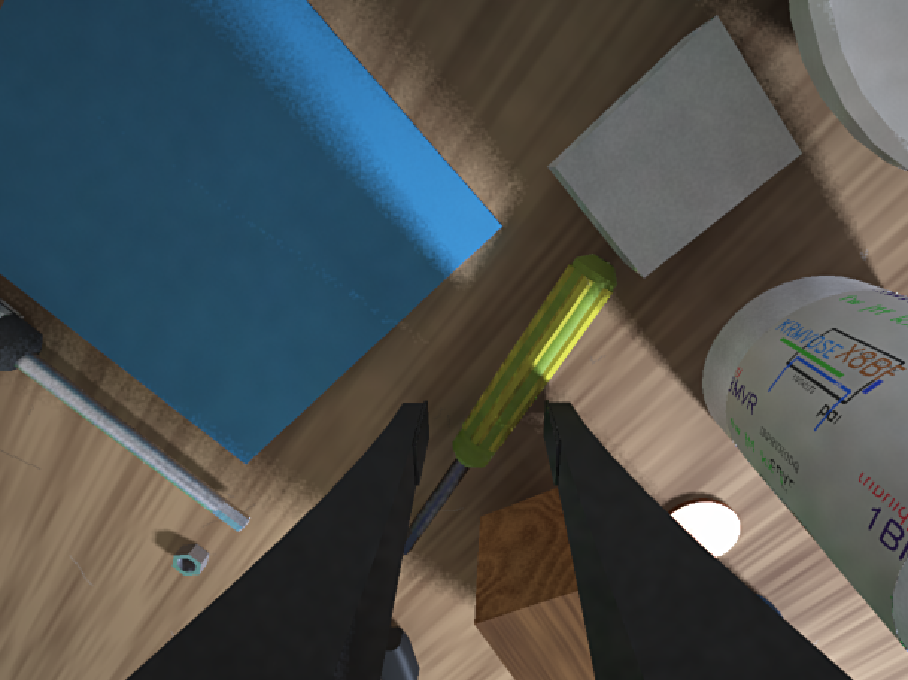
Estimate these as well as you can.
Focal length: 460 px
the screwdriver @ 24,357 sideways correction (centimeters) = 12.8 to the left
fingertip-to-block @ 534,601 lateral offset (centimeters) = 1.2 to the right
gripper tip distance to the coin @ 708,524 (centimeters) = 8.2
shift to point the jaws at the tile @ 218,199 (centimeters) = 6.7 to the left, 6.0 up
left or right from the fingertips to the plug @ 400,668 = left
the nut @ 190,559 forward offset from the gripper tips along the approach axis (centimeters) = 0.7
